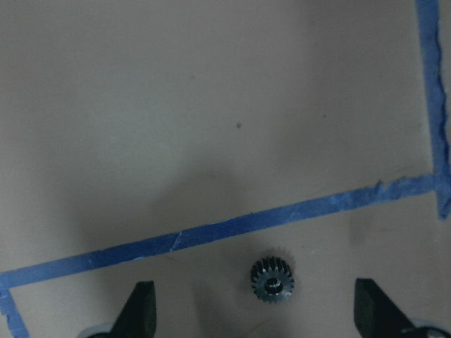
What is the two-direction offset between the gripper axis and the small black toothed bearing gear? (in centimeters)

1.0 centimetres right and 0.0 centimetres up

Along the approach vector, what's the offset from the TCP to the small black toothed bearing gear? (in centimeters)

1.0 centimetres

